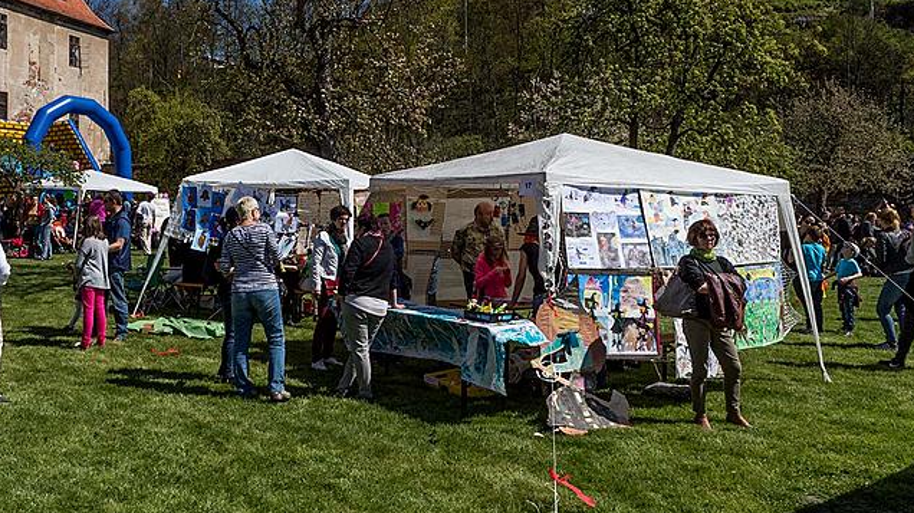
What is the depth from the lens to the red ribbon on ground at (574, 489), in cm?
641.4
